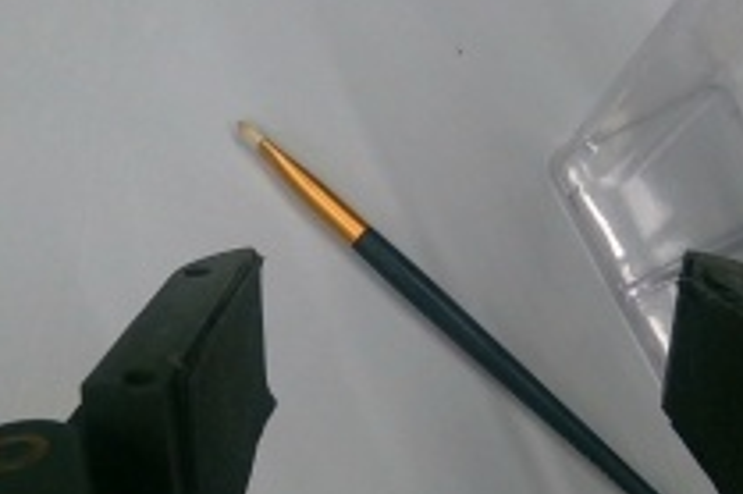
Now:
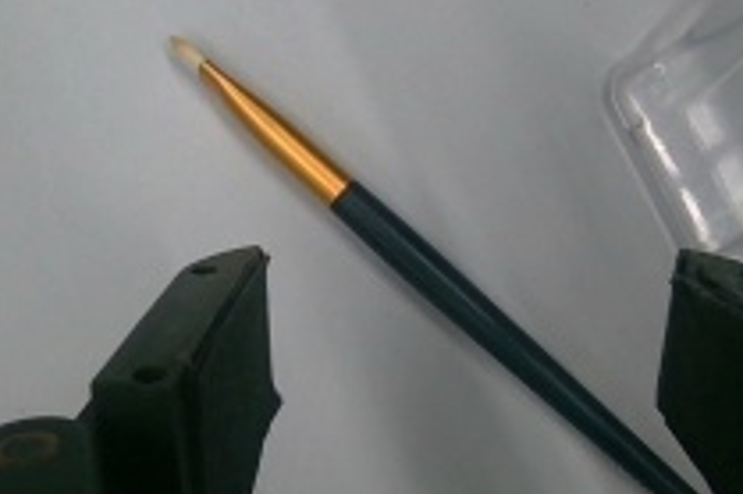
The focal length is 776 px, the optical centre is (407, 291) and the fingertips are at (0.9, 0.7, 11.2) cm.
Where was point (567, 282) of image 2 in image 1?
[529, 313]
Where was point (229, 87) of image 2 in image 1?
[281, 158]
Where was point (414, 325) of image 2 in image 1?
[415, 340]
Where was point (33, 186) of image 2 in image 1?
[129, 229]
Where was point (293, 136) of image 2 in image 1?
[327, 194]
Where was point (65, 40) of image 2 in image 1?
[159, 122]
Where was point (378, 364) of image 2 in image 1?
[388, 370]
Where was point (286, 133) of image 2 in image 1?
[322, 192]
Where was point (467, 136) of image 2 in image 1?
[453, 198]
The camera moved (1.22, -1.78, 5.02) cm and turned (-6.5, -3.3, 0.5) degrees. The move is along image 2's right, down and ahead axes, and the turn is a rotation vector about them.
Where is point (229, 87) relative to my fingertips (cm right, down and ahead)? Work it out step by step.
Same point in image 1: (281, 158)
Lens distortion: small
Corrected for the turn = (281, 158) rotated by (6.5, 3.3, -0.5) degrees = (322, 68)
Shift in x = 322 − 229 = 93 px
Pixels from centre = 322 − 407 = -85 px
Depth = (focal length × move right − pixels from centre × move ahead) / shift = (776 × 1.22 − (-85) × 5.02) / 93 = (946.72 − (-426.7)) / 93 = 1373.42 / 93 = 14.8 cm
Right of the camera = (x − centre x) × depth / focal length = (229 − 407) × 14.8 / 776 = -3.4 cm
Down from the camera = (y − centre y) × depth / focal length = (87 − 291) × 14.8 / 776 = -3.9 cm
Offset = (right, down, depth) − fingertips = (-3.4, -3.9, 14.8) − (0.9, 0.7, 11.2) = (-4.3, -4.6, 3.6) cm
Between the fingers? no
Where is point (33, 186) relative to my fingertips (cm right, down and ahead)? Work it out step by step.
Same point in image 1: (129, 229)
Lens distortion: small
Corrected for the turn = (129, 229) rotated by (6.5, 3.3, -0.5) degrees = (174, 143)
Shift in x = 174 − 33 = 141 px
Pixels from centre = 174 − 407 = -233 px
Depth = (focal length × move right − pixels from centre × move ahead) / shift = (776 × 1.22 − (-233) × 5.02) / 141 = (946.72 − (-1169.66)) / 141 = 2116.38 / 141 = 15.0 cm
Right of the camera = (x − centre x) × depth / focal length = (33 − 407) × 15.0 / 776 = -7.2 cm
Down from the camera = (y − centre y) × depth / focal length = (186 − 291) × 15.0 / 776 = -2.0 cm
Offset = (right, down, depth) − fingertips = (-7.2, -2.0, 15.0) − (0.9, 0.7, 11.2) = (-8.1, -2.7, 3.8) cm
Between the fingers? no
